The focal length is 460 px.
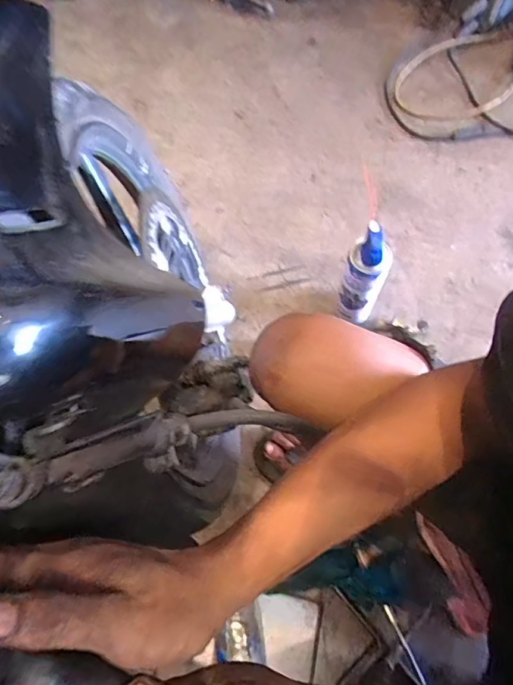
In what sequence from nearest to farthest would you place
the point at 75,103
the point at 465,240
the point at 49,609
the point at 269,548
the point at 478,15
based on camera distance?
the point at 49,609 → the point at 269,548 → the point at 75,103 → the point at 465,240 → the point at 478,15

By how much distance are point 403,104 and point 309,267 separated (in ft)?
1.794

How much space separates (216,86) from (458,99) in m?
0.611

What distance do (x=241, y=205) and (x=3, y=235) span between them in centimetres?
85.8

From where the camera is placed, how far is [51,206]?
245 mm

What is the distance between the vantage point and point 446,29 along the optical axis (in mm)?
1252

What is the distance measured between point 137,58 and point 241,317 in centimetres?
89.3

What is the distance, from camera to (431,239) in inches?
37.52

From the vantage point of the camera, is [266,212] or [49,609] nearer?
[49,609]

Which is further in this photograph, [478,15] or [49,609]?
[478,15]

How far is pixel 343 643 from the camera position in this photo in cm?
70.8

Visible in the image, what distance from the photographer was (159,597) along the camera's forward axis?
224mm

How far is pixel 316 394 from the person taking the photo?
37.2cm

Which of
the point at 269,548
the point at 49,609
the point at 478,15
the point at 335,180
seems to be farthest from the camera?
the point at 478,15

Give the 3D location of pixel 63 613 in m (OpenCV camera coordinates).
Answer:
(-0.083, 0.117, 0.198)

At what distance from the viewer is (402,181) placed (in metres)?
1.014

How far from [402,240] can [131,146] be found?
578 millimetres

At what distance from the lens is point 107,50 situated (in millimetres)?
1318

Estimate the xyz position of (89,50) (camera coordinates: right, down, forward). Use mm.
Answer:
(-483, -842, 1325)

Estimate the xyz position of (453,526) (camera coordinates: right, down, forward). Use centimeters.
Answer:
(22.3, 20.8, 51.7)

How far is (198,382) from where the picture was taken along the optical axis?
1.528 feet

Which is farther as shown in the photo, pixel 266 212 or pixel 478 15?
pixel 478 15

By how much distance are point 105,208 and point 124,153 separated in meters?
0.123
